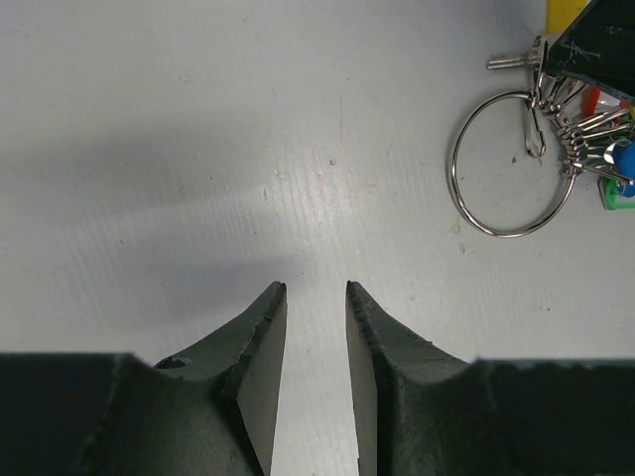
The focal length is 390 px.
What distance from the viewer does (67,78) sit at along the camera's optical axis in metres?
0.174

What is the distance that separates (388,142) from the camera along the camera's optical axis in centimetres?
21.0

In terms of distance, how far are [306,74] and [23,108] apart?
0.428 feet

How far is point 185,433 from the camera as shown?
0.049m

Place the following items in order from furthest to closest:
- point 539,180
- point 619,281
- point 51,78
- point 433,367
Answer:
point 619,281, point 539,180, point 51,78, point 433,367

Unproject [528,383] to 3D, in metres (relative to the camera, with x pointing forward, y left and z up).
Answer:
(0.033, -0.018, -0.012)

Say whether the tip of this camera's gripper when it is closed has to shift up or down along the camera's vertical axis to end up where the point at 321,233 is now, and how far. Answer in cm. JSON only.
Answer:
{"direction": "up", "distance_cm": 2.3}

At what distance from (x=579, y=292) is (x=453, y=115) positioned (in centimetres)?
14.3

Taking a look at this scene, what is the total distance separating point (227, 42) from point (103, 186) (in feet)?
0.300

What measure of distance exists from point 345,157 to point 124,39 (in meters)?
0.118

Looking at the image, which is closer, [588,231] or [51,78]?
[51,78]

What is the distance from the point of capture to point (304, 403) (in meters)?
0.216

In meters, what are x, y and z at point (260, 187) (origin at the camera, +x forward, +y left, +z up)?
(0.198, 0.029, 0.027)

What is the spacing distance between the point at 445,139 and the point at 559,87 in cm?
7.9

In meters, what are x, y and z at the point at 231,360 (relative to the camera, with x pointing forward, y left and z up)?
(0.076, 0.017, -0.023)

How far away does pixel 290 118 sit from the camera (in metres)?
0.197

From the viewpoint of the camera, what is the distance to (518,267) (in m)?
0.236

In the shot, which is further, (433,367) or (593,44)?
(593,44)

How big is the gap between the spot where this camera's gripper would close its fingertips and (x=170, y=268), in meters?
0.085

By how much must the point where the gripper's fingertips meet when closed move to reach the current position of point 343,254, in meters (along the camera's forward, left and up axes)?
(0.062, -0.014, 0.011)

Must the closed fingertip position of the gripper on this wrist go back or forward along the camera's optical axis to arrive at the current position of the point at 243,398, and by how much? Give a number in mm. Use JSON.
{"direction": "back", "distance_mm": 83}

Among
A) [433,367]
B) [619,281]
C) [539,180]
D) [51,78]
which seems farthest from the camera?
[619,281]

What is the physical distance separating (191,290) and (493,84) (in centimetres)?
20.1

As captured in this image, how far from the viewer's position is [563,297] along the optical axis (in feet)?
0.807

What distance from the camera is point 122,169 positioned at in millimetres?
183

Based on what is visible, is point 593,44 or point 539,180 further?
point 539,180

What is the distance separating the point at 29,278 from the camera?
180mm
